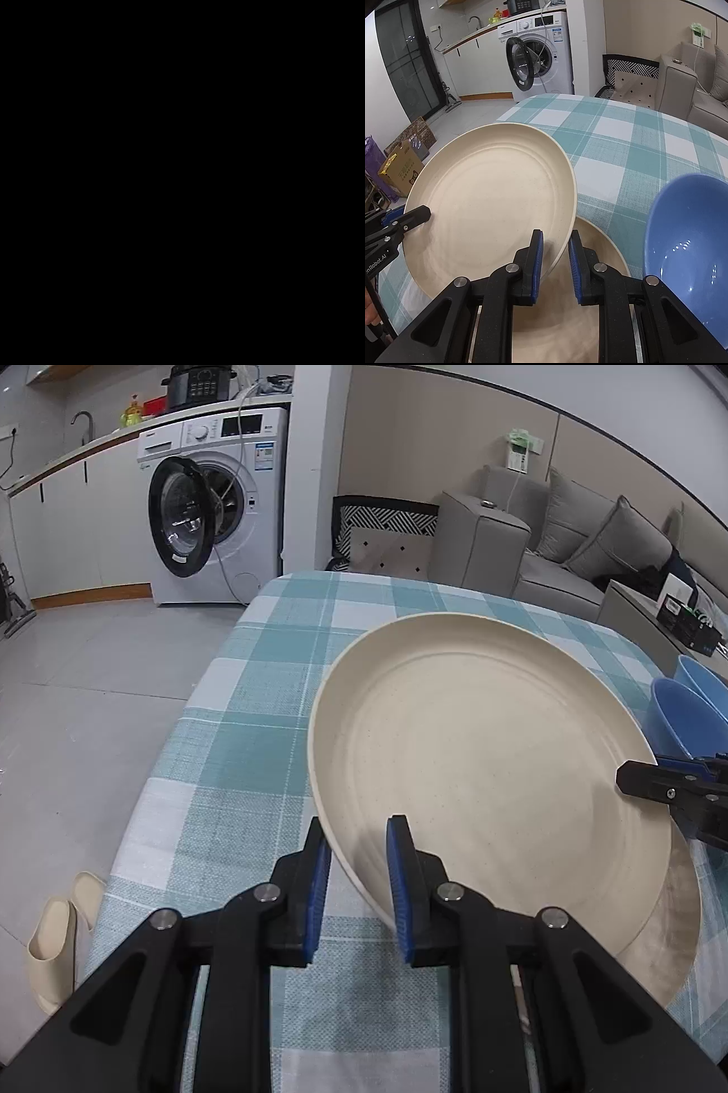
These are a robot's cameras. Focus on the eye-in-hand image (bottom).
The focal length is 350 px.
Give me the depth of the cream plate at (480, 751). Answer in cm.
16.6 centimeters
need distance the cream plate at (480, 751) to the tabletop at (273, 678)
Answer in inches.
7.9 inches
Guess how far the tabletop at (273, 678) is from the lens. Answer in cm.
29.7 centimeters
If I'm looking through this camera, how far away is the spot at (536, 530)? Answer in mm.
1319 millimeters
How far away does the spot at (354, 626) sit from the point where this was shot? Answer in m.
0.379 meters
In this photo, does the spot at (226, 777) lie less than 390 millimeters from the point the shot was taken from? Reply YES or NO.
YES
